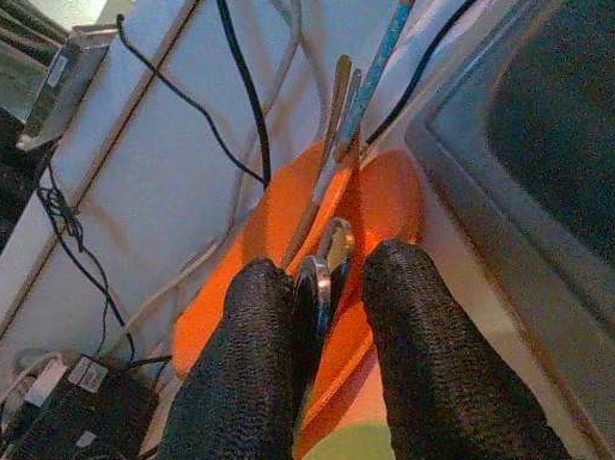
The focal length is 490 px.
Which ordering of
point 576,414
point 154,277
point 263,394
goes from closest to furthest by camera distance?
point 263,394 → point 576,414 → point 154,277

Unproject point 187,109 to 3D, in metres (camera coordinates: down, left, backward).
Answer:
(-0.107, 0.108, -0.430)

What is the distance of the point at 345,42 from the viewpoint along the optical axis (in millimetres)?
412

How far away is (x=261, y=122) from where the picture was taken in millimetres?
372

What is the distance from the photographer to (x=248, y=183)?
44.5 centimetres

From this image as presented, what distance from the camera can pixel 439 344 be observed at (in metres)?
0.07

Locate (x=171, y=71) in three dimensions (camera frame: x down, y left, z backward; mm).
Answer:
(-137, 118, -417)

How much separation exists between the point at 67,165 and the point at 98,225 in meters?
0.07

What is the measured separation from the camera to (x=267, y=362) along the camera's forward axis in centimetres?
6.9

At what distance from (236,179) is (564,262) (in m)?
0.32

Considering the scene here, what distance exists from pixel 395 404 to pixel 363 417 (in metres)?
0.14

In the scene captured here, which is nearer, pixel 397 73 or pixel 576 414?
pixel 576 414

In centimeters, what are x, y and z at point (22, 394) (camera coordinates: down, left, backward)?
(20.3, 35.1, -57.3)

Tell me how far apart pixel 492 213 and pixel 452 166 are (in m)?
0.07

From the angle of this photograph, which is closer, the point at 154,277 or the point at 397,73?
the point at 397,73

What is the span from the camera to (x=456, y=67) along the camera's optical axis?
0.37 metres

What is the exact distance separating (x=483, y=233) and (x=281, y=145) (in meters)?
0.26

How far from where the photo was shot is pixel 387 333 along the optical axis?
0.270 feet

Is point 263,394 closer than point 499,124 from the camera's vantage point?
Yes

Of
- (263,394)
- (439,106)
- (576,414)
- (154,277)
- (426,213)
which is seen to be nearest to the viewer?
(263,394)

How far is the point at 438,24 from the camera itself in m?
0.40

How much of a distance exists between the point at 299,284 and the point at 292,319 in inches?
0.53

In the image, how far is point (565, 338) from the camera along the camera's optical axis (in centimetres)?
14.6
